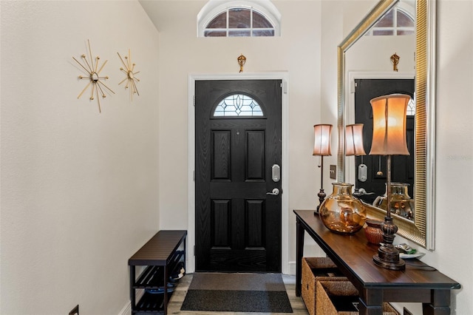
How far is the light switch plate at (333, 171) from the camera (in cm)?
222.2
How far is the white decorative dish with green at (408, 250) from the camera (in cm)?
116.9
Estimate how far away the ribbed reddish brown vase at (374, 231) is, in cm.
132.6
